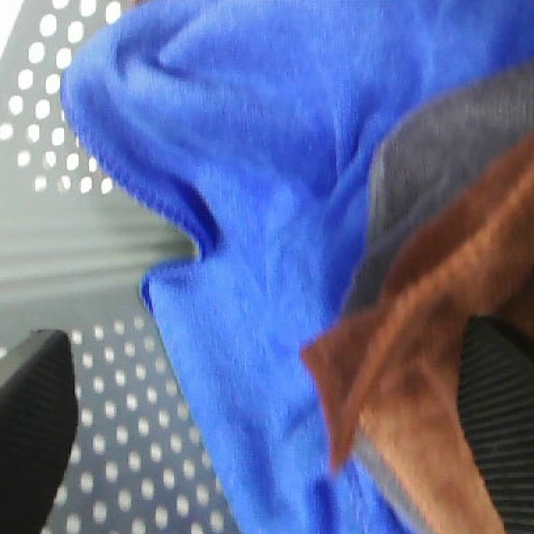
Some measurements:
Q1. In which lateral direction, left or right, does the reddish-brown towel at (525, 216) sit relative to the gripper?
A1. Right.

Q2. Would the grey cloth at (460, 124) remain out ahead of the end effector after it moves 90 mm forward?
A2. No.

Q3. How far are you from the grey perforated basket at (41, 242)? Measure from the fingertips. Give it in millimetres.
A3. 164 mm.

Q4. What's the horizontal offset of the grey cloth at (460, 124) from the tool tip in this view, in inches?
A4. 2.1 in right.

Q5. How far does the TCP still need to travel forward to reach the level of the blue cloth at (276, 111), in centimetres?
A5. 11.4 cm.

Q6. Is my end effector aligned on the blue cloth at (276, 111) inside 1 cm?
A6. No.

